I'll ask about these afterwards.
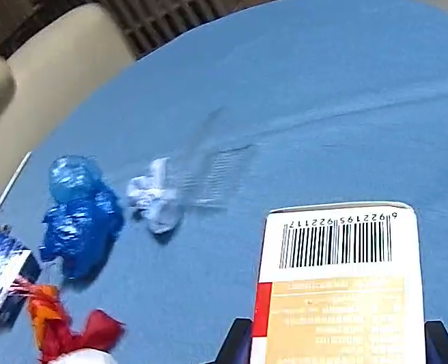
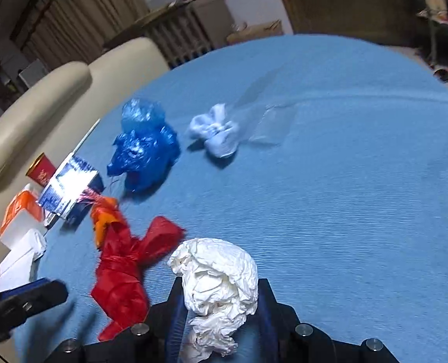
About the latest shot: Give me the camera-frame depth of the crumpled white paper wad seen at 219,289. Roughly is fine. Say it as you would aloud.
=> Nine centimetres.
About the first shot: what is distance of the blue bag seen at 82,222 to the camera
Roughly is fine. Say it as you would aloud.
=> Thirty-seven centimetres.
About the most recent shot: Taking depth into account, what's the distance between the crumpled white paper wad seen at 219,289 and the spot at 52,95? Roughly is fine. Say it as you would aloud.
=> Seventy-one centimetres.
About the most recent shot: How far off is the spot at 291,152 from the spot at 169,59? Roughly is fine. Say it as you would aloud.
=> Two hundred twenty centimetres.
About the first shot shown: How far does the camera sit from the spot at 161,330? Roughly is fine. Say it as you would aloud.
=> Twenty-nine centimetres.
